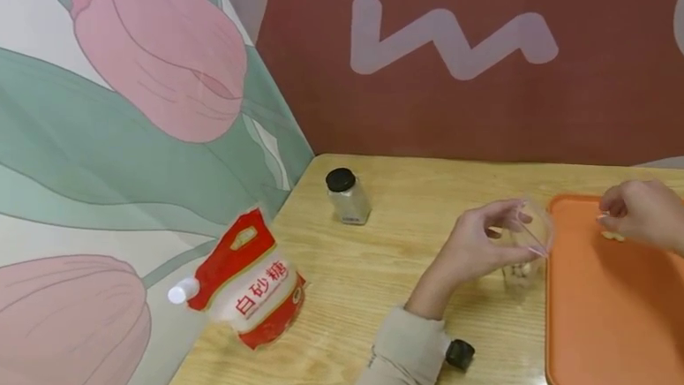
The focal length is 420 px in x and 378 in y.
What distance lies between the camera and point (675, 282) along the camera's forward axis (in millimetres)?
467

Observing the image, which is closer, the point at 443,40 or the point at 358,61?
the point at 443,40

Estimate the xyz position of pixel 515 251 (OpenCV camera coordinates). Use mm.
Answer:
(189, 73, 443)

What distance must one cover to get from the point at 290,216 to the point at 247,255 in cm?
23.8

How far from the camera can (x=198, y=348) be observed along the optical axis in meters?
0.619

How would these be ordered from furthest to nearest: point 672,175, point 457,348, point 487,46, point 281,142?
1. point 281,142
2. point 672,175
3. point 487,46
4. point 457,348

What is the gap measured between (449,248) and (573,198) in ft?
0.878

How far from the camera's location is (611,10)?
17.09 inches

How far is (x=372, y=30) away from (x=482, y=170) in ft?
1.061

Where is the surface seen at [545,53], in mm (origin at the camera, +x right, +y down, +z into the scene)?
(260, -197, 490)

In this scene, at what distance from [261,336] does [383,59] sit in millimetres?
446

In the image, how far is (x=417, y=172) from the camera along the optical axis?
73.6 cm

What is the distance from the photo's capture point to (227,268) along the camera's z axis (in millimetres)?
500

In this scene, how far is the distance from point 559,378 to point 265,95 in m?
0.594

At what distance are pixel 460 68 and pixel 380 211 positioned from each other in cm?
28.5

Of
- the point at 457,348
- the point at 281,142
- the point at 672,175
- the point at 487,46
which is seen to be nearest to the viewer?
the point at 457,348

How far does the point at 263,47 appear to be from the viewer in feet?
2.177

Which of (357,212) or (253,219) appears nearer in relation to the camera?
(253,219)

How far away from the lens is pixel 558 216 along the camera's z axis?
57.7 cm

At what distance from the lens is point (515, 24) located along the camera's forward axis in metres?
0.478

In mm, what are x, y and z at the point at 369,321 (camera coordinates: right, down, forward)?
(38, 188, 571)

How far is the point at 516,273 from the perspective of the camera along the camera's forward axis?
0.533 metres

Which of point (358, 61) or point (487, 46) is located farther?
point (358, 61)
